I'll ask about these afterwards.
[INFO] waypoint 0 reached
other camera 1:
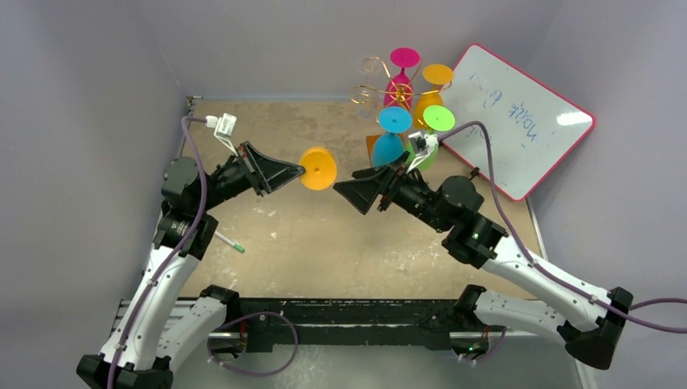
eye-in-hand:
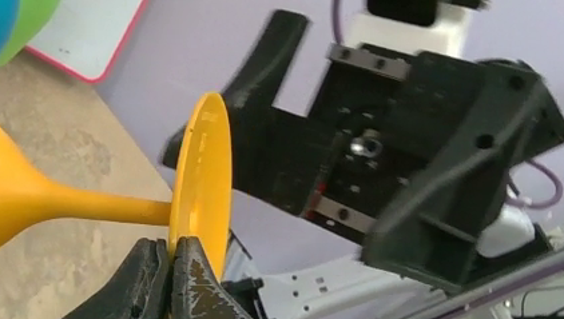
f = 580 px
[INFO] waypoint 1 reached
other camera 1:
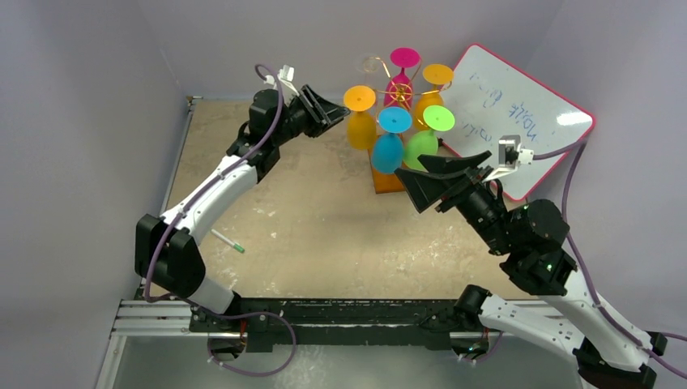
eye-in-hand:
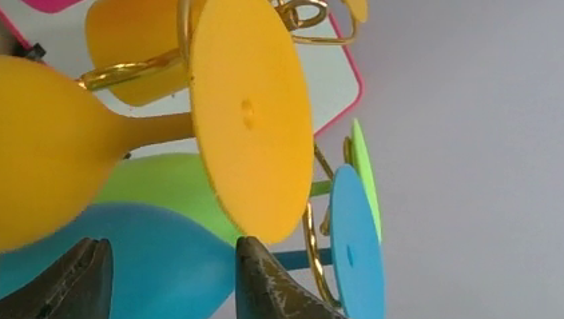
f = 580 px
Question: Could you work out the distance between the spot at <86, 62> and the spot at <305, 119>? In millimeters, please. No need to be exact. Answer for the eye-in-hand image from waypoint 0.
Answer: 546

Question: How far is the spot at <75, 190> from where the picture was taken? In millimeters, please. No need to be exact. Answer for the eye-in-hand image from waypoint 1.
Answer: 191

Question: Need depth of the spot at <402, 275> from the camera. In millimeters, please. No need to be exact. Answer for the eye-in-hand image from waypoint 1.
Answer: 789

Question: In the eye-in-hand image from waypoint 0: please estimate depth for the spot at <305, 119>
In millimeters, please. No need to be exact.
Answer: 307

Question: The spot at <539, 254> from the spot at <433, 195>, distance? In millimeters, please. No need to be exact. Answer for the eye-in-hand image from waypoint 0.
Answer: 421

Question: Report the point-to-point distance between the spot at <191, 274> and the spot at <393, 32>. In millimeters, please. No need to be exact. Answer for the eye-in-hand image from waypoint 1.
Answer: 555

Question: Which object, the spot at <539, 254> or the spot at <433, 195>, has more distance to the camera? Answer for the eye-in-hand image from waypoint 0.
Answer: spot at <539, 254>

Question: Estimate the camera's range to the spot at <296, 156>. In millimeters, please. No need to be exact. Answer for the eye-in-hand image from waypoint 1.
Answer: 178

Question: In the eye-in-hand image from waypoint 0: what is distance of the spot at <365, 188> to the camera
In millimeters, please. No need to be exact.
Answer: 305

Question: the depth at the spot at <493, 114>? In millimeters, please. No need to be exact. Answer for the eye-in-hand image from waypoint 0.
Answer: 253

